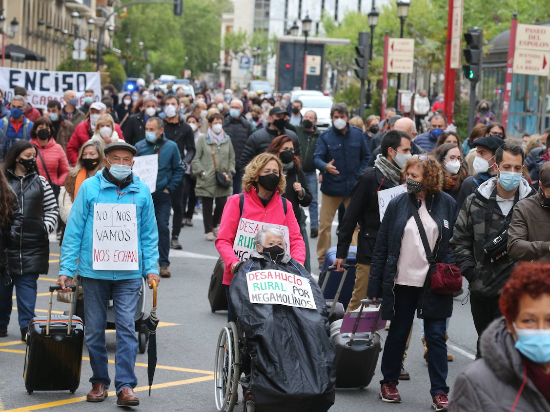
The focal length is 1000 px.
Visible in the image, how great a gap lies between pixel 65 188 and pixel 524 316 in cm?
722

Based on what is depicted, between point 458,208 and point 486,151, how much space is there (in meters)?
0.73

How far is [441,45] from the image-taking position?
35961 mm

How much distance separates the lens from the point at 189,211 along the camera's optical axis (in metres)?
17.4

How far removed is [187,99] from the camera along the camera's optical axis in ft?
80.5

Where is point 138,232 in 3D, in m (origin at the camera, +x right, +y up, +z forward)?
(-0.98, -0.19, 7.20)

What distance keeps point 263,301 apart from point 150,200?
1441 mm

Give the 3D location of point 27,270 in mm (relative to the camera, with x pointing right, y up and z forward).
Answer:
(-2143, -562, 8733)

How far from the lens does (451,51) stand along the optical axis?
19770mm

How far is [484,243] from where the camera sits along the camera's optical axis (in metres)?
6.69

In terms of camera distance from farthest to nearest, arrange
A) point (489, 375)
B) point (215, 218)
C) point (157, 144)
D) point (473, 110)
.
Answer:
1. point (473, 110)
2. point (215, 218)
3. point (157, 144)
4. point (489, 375)

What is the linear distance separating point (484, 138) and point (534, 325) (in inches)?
220

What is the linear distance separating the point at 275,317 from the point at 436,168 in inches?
63.7

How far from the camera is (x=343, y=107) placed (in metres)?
13.6

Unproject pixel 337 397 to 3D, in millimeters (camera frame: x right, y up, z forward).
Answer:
(465, -1429, 7465)

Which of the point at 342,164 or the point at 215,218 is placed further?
the point at 215,218

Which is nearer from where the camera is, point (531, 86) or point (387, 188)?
point (387, 188)

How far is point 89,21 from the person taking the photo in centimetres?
5073

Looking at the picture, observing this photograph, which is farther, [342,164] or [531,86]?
[531,86]

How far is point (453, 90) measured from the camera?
69.5 ft

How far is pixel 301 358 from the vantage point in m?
6.22

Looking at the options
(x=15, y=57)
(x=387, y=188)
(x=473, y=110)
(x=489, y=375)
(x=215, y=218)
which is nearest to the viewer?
(x=489, y=375)

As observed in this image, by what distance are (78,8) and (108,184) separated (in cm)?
7501
